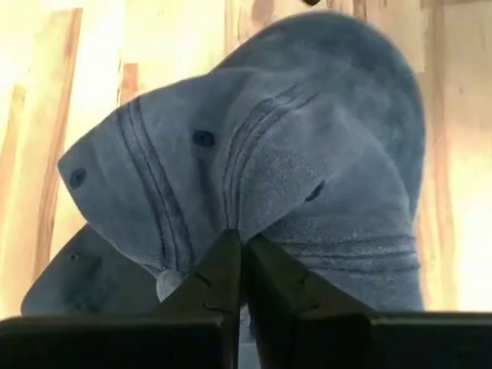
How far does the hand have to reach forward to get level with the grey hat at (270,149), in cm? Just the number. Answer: 1.3
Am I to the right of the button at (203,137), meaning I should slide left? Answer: yes
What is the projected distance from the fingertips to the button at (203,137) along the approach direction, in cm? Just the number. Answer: 2.5
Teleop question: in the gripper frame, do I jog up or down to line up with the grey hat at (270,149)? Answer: up
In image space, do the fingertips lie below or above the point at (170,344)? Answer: above
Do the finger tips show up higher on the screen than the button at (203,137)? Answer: no
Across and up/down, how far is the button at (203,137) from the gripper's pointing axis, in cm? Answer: left 1.4 / up 2.9
